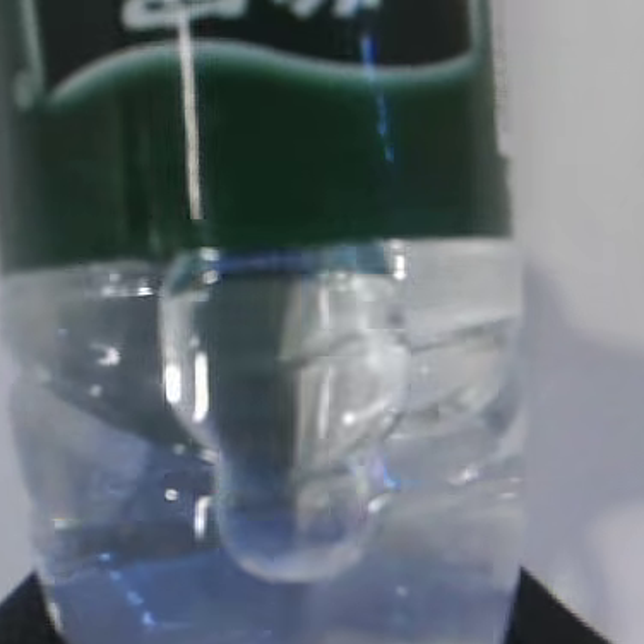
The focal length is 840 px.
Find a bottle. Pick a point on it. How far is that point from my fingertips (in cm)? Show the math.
Where the fingertips would meet: pixel (269, 555), depth ≈ 12.1 cm
Bottle: pixel (276, 598), depth ≈ 8.4 cm
Ahead = object depth − fingertip depth = 8.4 − 12.1 = -3.7 cm
Right of the fingertips ≈ 0.1 cm
Down from the fingertips ≈ -0.4 cm
Distance = √(ahead² + right² + down²) = √((-3.7)² + 0.1² + (-0.4)²) = 3.7 cm
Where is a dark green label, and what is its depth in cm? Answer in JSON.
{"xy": [158, 127], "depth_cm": 12.0}
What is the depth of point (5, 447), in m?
0.130
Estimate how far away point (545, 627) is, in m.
0.089
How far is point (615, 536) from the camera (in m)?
0.140
